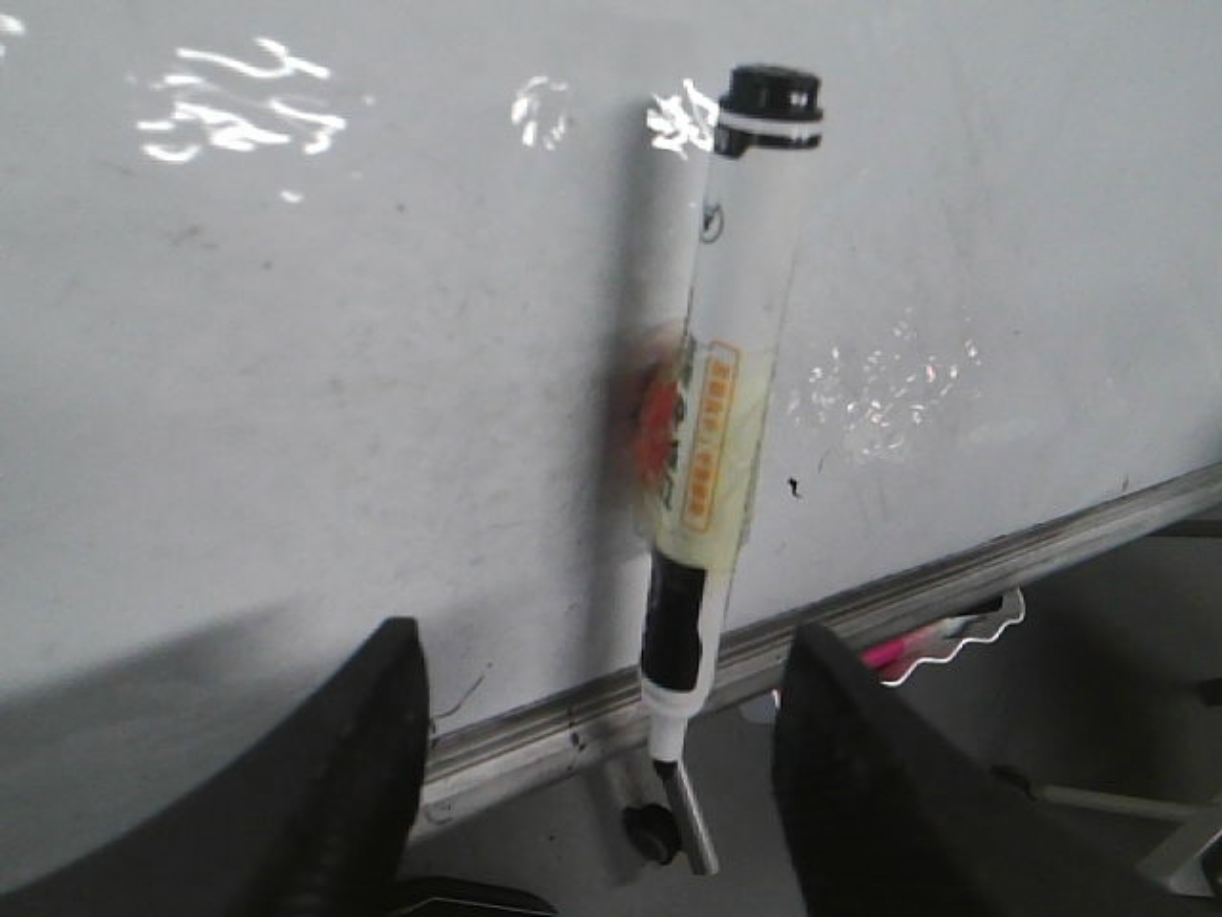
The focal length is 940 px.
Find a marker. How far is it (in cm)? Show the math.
Position in the image: (697, 501)
Edge pixels: (672, 414), (762, 432)
Apparent span = √((762 − 672)² + (432 − 414)²) = 92 px
Real span ≈ 1.5 cm
Depth = focal length × real span / apparent span = 940 × 1.5 / 92 = 15.3 cm
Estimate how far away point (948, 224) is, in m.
0.20
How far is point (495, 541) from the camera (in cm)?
16.3
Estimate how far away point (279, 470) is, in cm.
13.2
